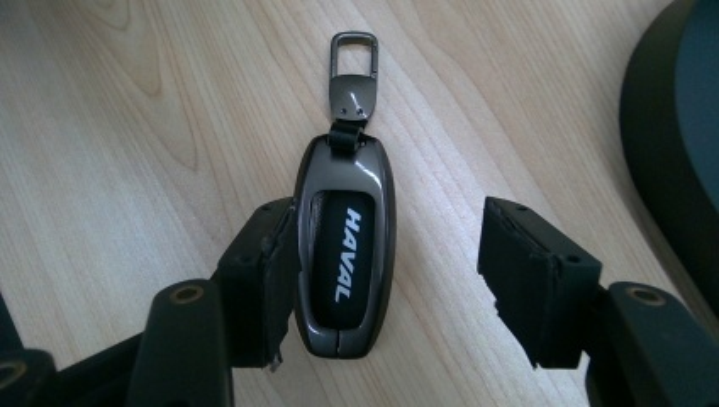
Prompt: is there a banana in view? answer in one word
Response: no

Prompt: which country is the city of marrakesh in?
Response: marrakesh is in morocco.

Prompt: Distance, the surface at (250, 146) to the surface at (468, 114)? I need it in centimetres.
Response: 9.8 cm

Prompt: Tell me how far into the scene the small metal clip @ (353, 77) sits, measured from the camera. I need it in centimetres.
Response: 15.8 cm

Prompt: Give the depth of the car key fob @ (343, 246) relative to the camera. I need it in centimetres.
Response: 14.8 cm

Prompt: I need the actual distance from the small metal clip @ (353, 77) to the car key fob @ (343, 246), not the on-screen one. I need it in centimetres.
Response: 7.2 cm

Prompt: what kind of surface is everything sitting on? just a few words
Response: a light wood-grain surface

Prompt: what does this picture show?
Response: a haval car key fob with a metal clip lies between the black jaws of a gripper, with part of a dark rounded object at the right edge.

